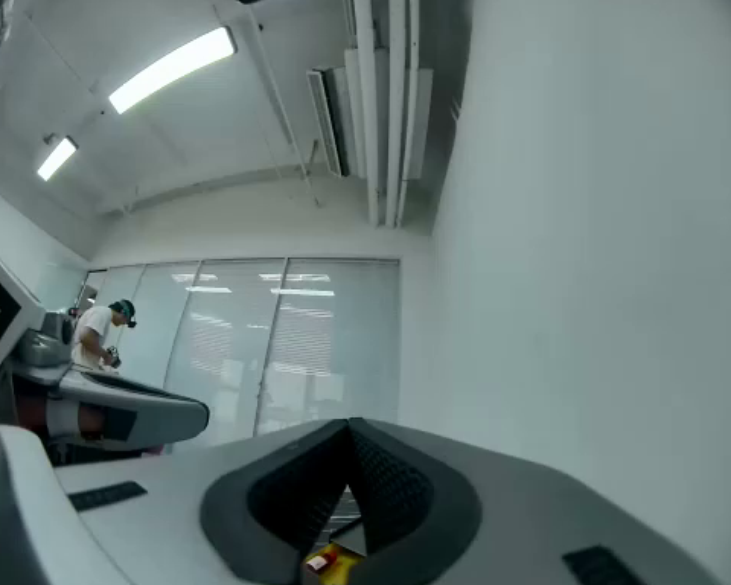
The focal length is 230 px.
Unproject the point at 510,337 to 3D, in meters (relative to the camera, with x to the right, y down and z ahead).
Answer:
(0.482, 0.144, 0.684)

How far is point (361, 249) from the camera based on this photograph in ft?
7.035

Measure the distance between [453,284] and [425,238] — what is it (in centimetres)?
89.0

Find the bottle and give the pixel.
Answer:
(323, 561)

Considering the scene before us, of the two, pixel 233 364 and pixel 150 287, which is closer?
pixel 233 364

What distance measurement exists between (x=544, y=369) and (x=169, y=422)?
2.350ft

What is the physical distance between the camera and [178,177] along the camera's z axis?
7.541 ft

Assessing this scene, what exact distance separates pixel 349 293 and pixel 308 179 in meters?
1.194

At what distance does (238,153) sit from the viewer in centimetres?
219.6

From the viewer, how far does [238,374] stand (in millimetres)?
1709

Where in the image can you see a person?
[99,331]

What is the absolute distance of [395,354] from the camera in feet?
5.663

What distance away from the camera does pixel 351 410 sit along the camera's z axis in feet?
5.117

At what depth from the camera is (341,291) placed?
1.988 m

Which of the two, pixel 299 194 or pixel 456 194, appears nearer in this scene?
pixel 456 194

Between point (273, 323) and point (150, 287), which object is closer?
point (273, 323)

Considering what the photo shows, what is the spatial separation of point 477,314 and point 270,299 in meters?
1.710

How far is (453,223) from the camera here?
1.437 metres

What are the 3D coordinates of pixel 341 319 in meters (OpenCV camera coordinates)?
(-0.195, 0.221, 1.882)
